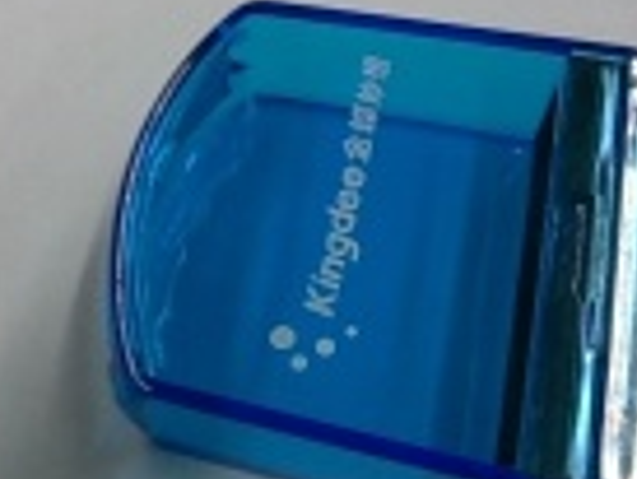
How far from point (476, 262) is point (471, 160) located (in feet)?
0.045

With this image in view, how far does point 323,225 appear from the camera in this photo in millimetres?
119

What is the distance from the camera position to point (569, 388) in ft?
0.328

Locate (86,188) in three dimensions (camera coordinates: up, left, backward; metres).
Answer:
(0.006, 0.029, -0.123)

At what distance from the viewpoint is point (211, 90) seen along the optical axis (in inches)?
4.69

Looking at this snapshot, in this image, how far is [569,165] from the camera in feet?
0.370

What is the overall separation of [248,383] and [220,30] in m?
0.042

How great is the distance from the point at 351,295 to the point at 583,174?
2.9cm

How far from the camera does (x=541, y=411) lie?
9.9 cm

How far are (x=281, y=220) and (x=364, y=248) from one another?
1.0 centimetres

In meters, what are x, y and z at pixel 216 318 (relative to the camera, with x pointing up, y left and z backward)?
(-0.009, 0.012, -0.114)

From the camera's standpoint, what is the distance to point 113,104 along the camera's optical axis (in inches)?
5.06

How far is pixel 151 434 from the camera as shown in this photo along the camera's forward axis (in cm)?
10.6

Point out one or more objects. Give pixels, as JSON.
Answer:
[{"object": "small clear-blue plastic box", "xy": [420, 267]}]

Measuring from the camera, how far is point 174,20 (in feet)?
0.444
